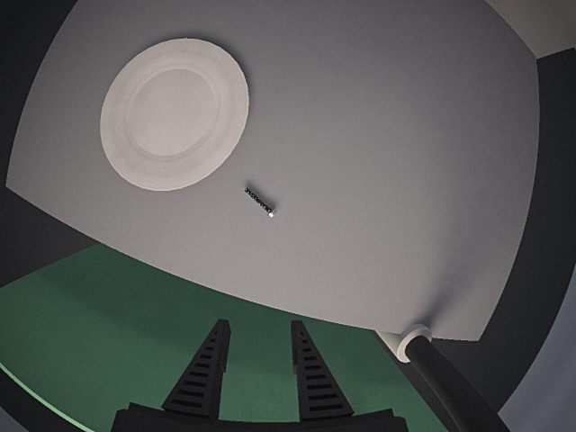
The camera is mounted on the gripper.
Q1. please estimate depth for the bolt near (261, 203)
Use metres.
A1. It's about 0.349 metres away.

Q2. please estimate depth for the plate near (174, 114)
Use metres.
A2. It's about 0.321 metres away.

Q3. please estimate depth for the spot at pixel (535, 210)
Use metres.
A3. It's about 1.353 metres away.

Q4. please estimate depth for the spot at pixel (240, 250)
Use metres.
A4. It's about 0.364 metres away.

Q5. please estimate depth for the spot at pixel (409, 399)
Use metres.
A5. It's about 0.554 metres away.

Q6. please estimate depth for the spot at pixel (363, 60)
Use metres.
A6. It's about 0.348 metres away.

